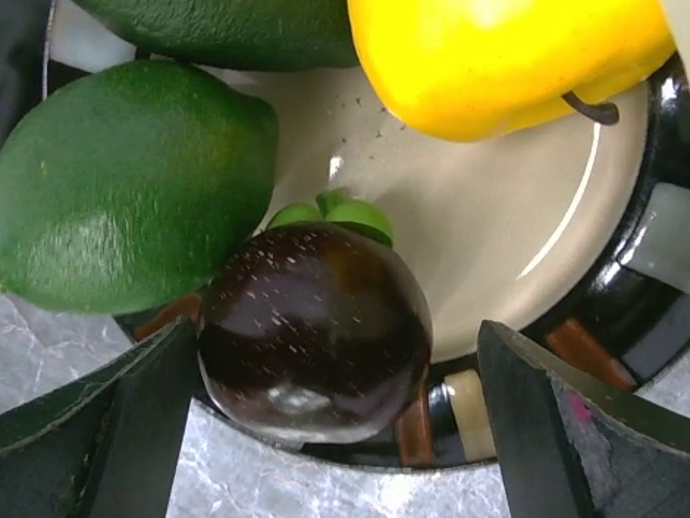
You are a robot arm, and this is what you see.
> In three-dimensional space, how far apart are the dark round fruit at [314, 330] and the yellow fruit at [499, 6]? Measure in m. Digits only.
0.081
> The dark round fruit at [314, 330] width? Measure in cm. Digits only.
6.1
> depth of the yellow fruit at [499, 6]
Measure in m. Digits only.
0.108
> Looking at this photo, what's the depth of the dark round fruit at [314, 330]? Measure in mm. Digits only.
140
